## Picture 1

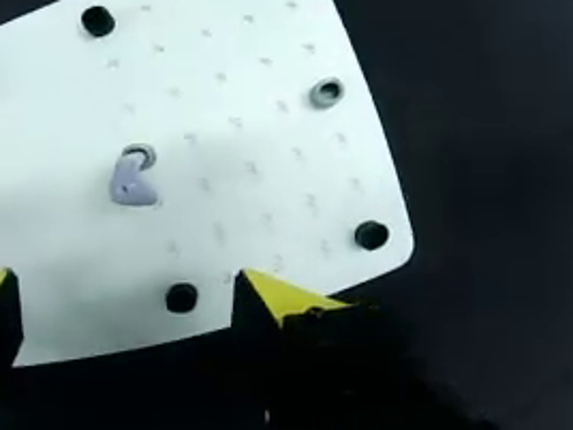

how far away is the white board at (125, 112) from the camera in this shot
18 cm
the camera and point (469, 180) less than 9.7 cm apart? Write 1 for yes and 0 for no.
0
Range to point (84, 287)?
18 cm
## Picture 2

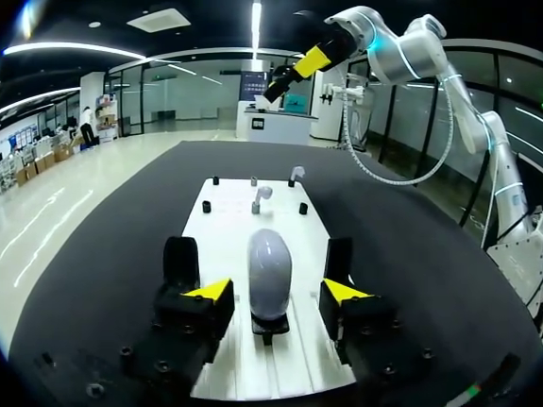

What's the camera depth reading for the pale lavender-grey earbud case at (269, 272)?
9 cm
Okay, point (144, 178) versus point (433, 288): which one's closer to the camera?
Point (433, 288)
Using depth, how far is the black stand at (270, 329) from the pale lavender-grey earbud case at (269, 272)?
4 cm
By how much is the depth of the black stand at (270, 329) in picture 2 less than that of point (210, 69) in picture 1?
9 cm
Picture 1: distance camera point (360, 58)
19 cm
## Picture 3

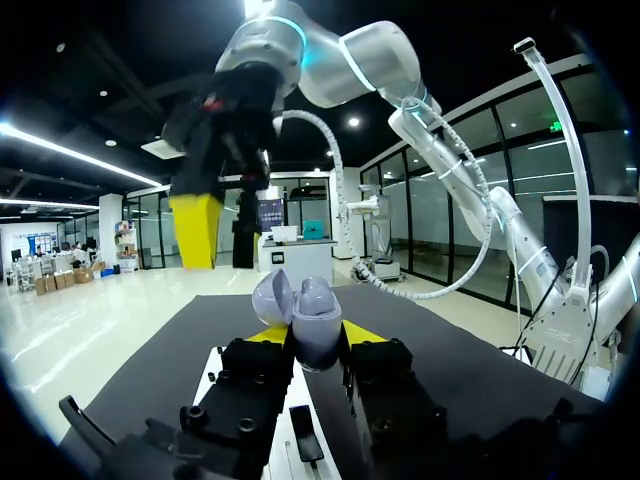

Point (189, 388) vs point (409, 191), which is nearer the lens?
Point (189, 388)
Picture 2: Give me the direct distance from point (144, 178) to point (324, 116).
402 cm
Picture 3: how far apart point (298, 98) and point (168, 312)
316 cm
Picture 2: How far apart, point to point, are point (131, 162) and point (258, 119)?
196 cm
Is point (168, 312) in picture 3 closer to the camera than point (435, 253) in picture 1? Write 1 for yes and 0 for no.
0
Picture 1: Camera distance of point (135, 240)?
18 cm
